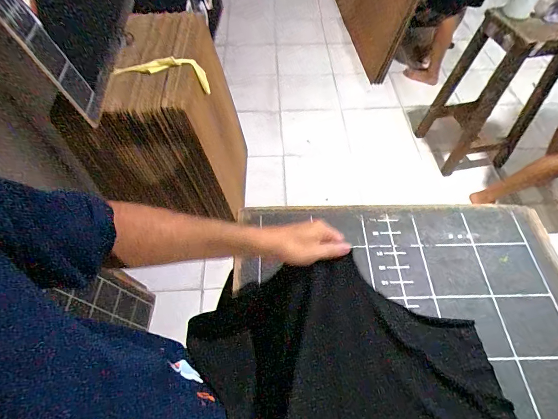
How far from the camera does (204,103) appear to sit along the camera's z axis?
1283 mm

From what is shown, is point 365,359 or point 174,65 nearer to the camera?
point 365,359

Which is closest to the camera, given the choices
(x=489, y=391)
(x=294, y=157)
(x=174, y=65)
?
(x=489, y=391)

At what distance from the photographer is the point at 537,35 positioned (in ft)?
4.301

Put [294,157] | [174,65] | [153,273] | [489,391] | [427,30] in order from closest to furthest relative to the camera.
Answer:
[489,391]
[174,65]
[153,273]
[294,157]
[427,30]

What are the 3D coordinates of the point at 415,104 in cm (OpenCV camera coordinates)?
(86.0, -66.1, 211.8)

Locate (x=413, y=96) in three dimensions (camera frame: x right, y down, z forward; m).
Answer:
(0.854, -0.720, 2.147)

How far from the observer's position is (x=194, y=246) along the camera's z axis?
18.09 inches

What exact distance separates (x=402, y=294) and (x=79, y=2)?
1.322 meters

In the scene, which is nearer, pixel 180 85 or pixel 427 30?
pixel 180 85

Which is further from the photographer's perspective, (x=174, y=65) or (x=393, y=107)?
(x=393, y=107)

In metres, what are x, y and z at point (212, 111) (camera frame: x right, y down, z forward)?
(-0.271, -0.401, 1.380)

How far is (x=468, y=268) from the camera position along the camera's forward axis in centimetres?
60.5

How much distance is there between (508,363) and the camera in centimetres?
51.6

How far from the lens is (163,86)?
104.2 centimetres

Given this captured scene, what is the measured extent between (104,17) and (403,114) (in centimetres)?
170.3

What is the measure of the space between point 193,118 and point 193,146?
112 millimetres

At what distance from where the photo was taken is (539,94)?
1556mm

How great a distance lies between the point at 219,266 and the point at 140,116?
74.2cm

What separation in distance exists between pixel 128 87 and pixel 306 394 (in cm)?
97.7

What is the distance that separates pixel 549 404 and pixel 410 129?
1812mm

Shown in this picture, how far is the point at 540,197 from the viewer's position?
171.1 cm

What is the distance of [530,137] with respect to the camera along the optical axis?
5.642 feet
